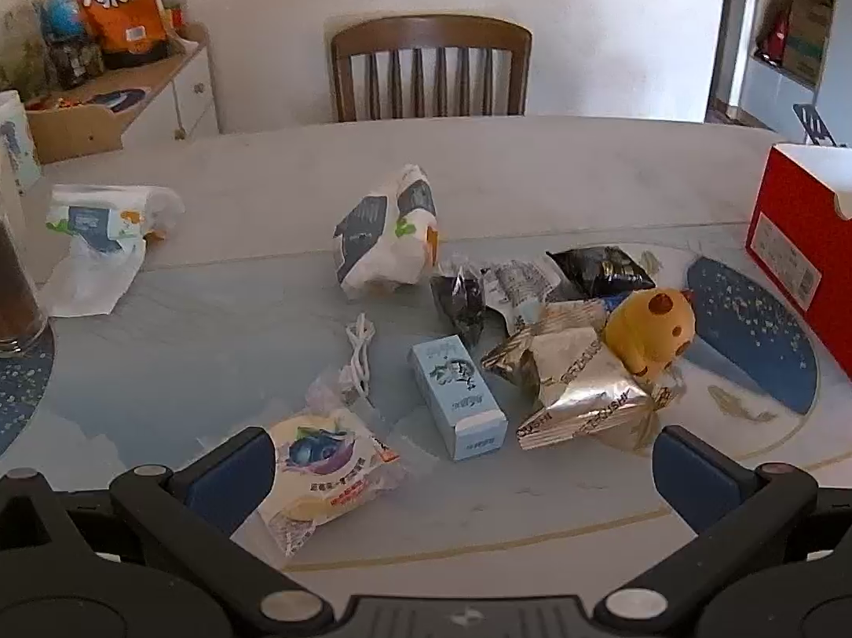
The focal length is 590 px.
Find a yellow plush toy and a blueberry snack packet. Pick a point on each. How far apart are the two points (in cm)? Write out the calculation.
Yellow plush toy: pixel (650, 332), depth ≈ 32.8 cm
Blueberry snack packet: pixel (324, 468), depth ≈ 27.1 cm
Offset in the image plane ≈ 18.6 cm
Depth offset = 32.8 - 27.1 = 5.7 cm
Distance = √(offset in the image plane² + depth offset²) = √(18.6² + 5.7²) = 19.5 cm
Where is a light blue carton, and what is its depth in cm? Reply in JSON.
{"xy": [458, 397], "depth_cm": 32.3}
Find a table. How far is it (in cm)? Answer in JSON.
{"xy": [628, 162], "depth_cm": 67.1}
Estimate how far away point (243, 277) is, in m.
0.465
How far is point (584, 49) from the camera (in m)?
1.359
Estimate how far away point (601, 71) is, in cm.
140.1
